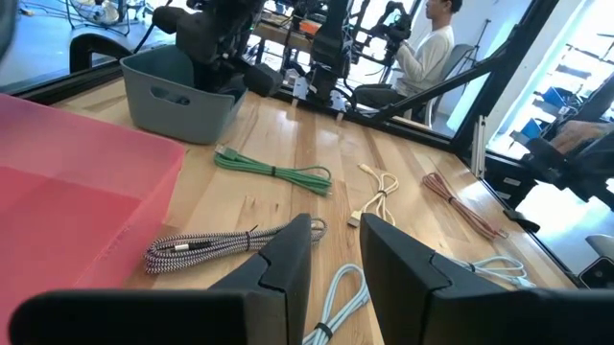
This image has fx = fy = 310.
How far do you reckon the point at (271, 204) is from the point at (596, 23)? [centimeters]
Estimated: 512.2 centimeters.
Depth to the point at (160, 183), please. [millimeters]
The camera is 216 millimeters from the point at (160, 183).
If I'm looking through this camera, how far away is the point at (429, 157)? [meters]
0.680 meters.
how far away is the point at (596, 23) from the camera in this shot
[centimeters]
It's 366.5 centimeters away.
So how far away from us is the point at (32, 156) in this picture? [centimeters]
About 26.0 centimeters from the camera.
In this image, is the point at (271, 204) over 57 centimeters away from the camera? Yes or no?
No
